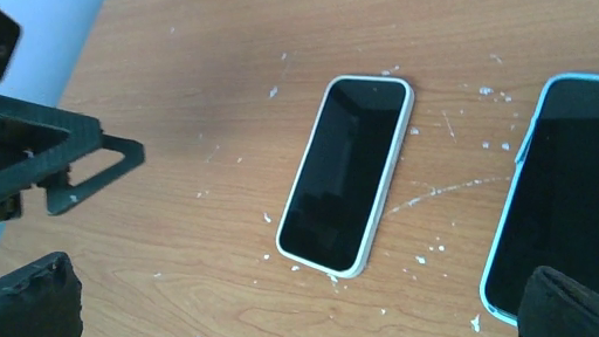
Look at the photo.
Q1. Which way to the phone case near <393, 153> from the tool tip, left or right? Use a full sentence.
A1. From the hand's current position, the phone case near <393, 153> is to the right.

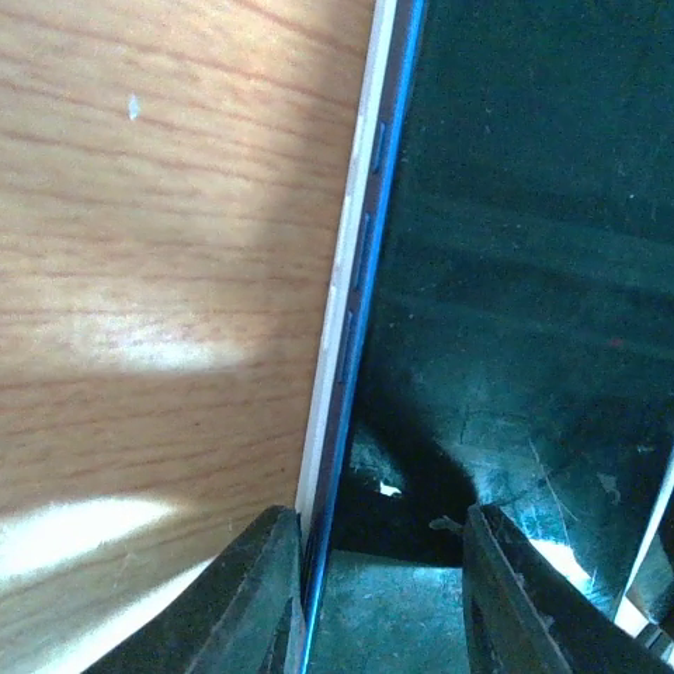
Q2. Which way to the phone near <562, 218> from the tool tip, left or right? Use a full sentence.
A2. From the hand's current position, the phone near <562, 218> is to the right.

